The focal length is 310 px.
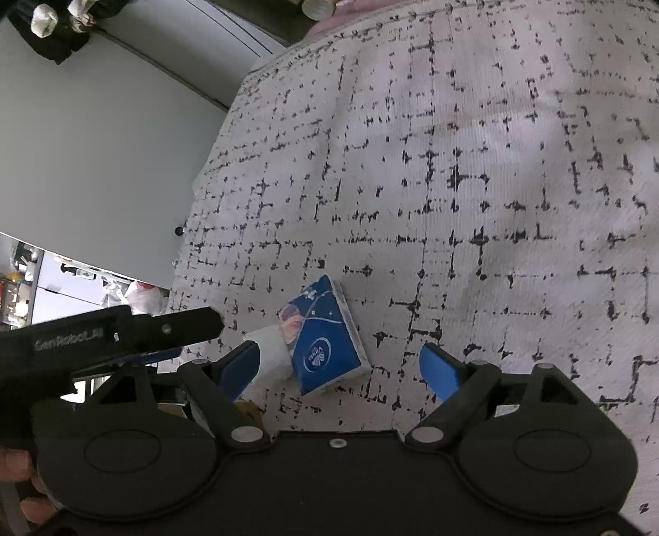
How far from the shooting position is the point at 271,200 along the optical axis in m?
0.296

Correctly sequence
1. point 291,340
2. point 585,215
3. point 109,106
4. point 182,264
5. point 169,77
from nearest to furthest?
point 585,215 < point 291,340 < point 182,264 < point 109,106 < point 169,77

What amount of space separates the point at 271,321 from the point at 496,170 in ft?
0.688

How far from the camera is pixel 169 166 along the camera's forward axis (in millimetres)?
1152

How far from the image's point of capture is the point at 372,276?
8.24 inches

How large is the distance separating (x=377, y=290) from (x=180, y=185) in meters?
1.308

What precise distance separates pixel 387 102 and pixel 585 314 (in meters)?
0.217

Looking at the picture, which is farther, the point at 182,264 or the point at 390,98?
the point at 182,264

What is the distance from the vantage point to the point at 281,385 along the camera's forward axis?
23.6 cm

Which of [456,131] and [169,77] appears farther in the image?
[169,77]

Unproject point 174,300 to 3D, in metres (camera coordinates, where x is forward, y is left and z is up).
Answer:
(0.366, 0.217, -0.038)

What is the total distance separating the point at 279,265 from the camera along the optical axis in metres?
0.268

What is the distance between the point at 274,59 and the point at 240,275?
34.6cm

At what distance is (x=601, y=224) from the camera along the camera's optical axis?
0.390 ft

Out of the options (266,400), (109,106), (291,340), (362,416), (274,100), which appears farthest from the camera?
(109,106)

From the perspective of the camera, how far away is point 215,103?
49.97 inches

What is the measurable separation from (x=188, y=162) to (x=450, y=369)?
1440 mm

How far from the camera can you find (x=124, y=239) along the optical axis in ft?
3.394

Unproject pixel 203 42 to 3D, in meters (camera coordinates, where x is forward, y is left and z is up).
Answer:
(0.864, 0.524, 0.891)

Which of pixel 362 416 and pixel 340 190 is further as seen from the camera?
pixel 340 190

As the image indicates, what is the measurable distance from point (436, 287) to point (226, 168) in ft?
1.001

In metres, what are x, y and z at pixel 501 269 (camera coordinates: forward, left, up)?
(0.155, -0.091, 0.002)

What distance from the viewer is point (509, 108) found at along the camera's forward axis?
16.7 centimetres
